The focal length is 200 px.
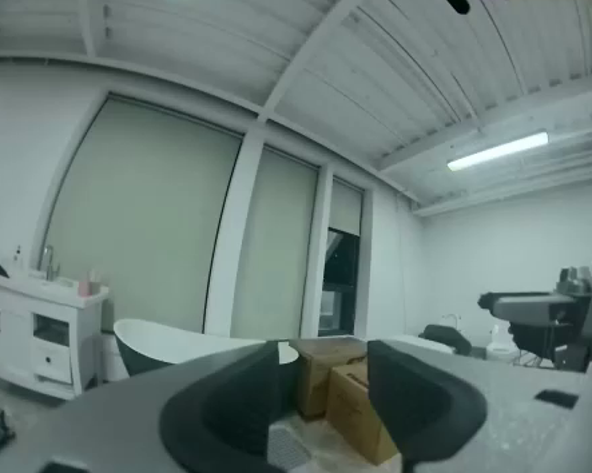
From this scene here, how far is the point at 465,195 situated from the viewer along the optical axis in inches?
99.27

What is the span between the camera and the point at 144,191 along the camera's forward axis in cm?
159.1

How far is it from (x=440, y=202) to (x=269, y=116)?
9.735 ft

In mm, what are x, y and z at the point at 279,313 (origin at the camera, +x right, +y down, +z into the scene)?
(-180, 801, 2034)

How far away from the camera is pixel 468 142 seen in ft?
5.889

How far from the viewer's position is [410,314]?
2796 millimetres

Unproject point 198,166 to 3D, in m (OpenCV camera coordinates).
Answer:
(-0.958, -0.680, 1.867)

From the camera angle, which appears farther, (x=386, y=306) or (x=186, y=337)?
(x=386, y=306)

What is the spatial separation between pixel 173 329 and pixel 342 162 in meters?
2.568

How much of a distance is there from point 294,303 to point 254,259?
0.651 m

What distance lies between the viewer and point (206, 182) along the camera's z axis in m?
1.884

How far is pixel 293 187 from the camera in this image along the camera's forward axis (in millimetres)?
2363

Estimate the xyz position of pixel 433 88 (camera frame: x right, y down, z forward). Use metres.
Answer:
(1.229, -1.421, 1.383)

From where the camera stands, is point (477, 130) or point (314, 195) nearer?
point (477, 130)

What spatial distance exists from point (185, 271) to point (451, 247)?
3821 mm

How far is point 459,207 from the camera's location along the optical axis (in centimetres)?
287.6

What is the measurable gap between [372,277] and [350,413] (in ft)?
5.802

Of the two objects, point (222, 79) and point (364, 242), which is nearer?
point (222, 79)

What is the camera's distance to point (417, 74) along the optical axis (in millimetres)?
1315

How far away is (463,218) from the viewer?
2778mm

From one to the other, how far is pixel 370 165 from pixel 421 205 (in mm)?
1475
